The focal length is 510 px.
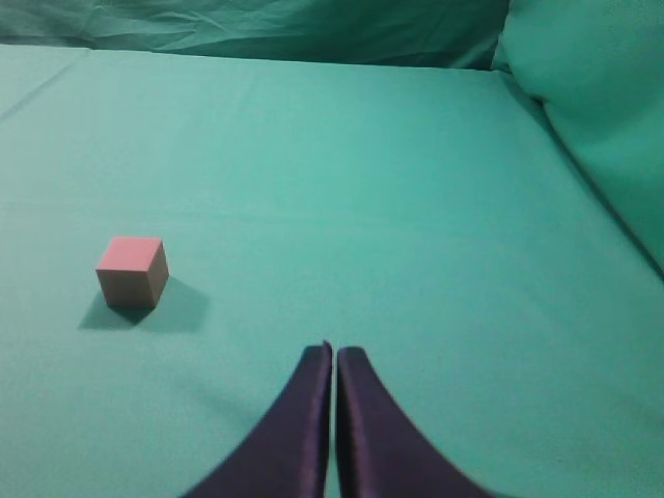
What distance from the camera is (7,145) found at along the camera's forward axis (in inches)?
18.45

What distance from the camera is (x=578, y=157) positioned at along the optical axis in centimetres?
44.9

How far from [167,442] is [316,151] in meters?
0.29

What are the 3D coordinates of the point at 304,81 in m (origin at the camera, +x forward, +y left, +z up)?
(0.608, 0.036, 0.178)

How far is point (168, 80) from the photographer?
604 mm

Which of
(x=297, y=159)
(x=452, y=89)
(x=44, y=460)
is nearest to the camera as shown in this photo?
(x=44, y=460)

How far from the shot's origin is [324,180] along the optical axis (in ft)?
1.41

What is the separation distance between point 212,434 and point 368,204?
0.703ft

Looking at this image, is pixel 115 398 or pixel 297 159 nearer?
pixel 115 398

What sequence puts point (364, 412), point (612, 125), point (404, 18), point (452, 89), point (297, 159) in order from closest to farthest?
point (364, 412), point (612, 125), point (297, 159), point (452, 89), point (404, 18)

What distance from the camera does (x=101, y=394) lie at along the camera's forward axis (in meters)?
0.26

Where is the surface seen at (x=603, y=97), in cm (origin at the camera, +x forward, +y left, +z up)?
(41.0, -21.5, 10.6)

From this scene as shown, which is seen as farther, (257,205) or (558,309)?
(257,205)

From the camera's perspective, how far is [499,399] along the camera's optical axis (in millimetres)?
262

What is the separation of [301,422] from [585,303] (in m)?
0.29

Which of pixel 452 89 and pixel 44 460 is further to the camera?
pixel 452 89

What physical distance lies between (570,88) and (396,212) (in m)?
0.21

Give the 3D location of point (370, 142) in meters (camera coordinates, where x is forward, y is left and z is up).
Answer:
(0.487, -0.035, 0.084)

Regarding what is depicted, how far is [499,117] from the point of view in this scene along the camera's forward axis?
53.3 cm

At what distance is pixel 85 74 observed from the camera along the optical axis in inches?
24.07

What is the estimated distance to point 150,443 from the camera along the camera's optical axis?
24.1 centimetres

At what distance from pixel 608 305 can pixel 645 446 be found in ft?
0.31

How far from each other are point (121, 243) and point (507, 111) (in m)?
0.41
